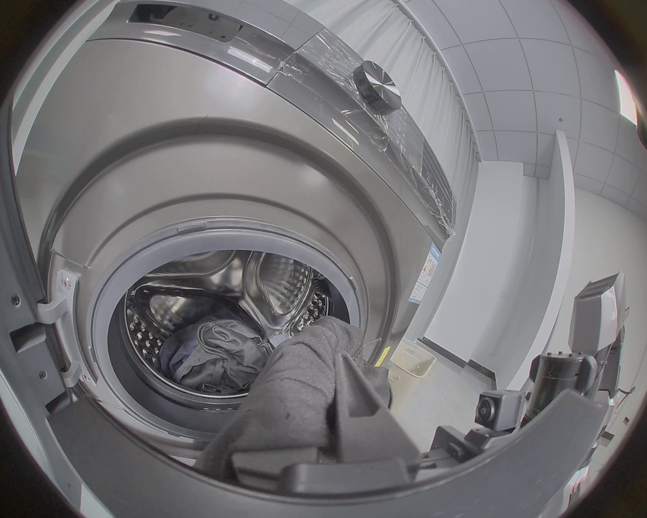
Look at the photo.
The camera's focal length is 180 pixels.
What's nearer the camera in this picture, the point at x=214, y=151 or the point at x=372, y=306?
the point at x=214, y=151
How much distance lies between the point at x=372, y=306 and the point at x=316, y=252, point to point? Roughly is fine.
136 millimetres
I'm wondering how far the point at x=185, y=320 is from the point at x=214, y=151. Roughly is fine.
454 millimetres
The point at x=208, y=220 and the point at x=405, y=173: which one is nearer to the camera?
the point at x=208, y=220
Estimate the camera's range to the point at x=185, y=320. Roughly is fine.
366 millimetres
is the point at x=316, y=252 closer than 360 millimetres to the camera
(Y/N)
Y
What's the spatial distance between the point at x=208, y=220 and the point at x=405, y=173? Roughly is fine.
213 millimetres
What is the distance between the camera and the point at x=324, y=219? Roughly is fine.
165 millimetres
